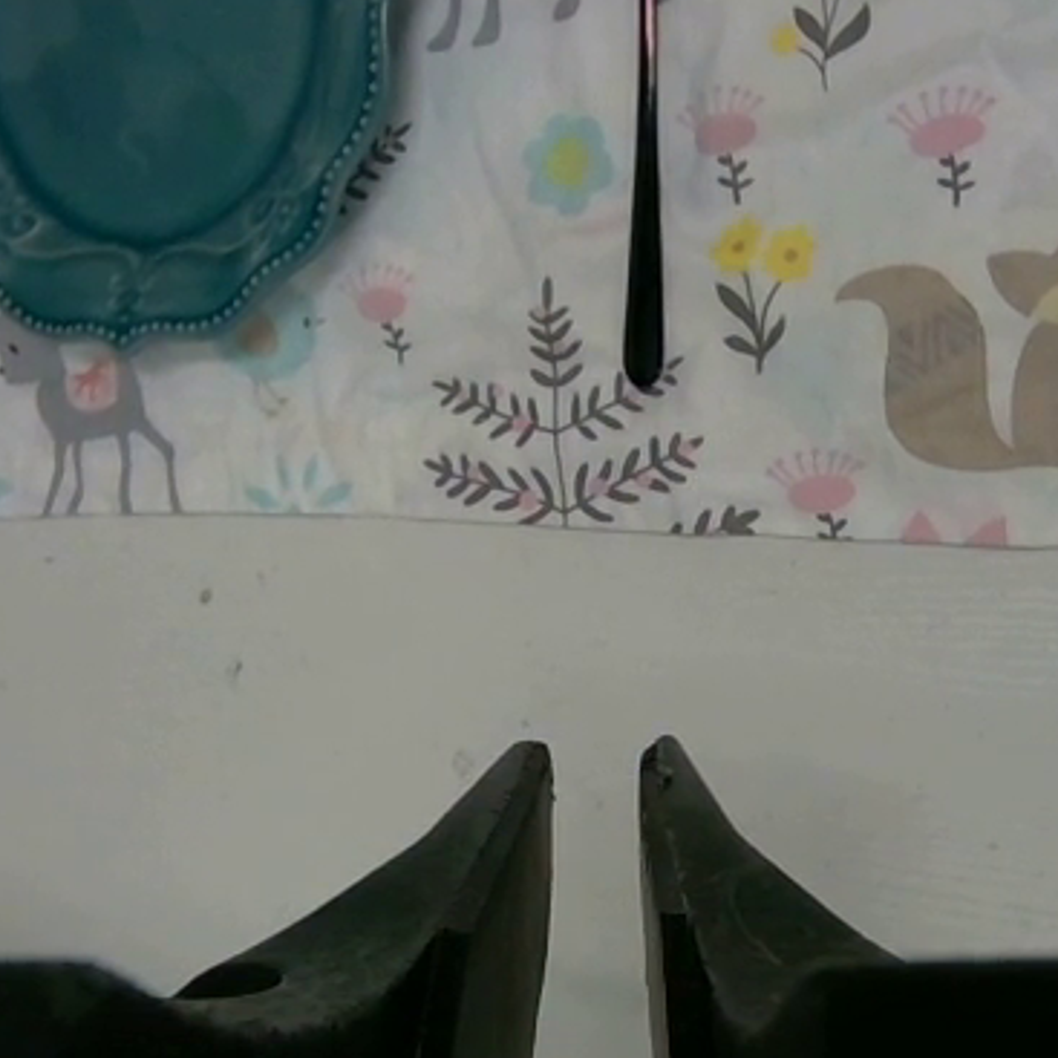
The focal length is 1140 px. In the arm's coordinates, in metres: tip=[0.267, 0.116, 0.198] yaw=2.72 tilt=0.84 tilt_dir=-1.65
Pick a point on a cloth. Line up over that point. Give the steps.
Cloth: at (889, 85)
Spot straight below the gripper: (844, 622)
Gap right in the picture ≈ 0.014 m
Gap up in the picture ≈ 0.135 m
Picture right, in the arm's axes = (cos(yaw), sin(yaw)) = (cos(2.72), sin(2.72)) = (-0.912, 0.409)
Picture up, in the arm's axes = (-sin(yaw), cos(yaw)) = (-0.409, -0.912)
Move = gap right × picture right + gap up × picture up = 0.014 × (-0.912, 0.409) + 0.135 × (-0.409, -0.912) = (-0.068, -0.117) m
Target = tip + move = (0.267, 0.116) + (-0.068, -0.117) = (0.199, -0.001) m
Distance to move = √((-0.068)² + (-0.117)²) = 0.135 m
Lined up before the move (within 0.02 m)? 0.135 ≥ 0.02, so no
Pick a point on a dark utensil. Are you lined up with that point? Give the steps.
Dark utensil: at (644, 332)
Spot straight below the gripper: (844, 622)
Gap right in the picture ≈ -0.053 m
Gap up in the picture ≈ 0.079 m
Picture right, in the arm's axes = (cos(yaw), sin(yaw)) = (cos(2.72), sin(2.72)) = (-0.912, 0.409)
Picture up, in the arm's axes = (-sin(yaw), cos(yaw)) = (-0.409, -0.912)
Move = gap right × picture right + gap up × picture up = -0.053 × (-0.912, 0.409) + 0.079 × (-0.409, -0.912) = (0.016, -0.094) m
Target = tip + move = (0.267, 0.116) + (0.016, -0.094) = (0.283, 0.022) m
Distance to move = √(0.016² + (-0.094)²) = 0.095 m
Lined up (within 0.02 m)? 0.095 ≥ 0.02, so no
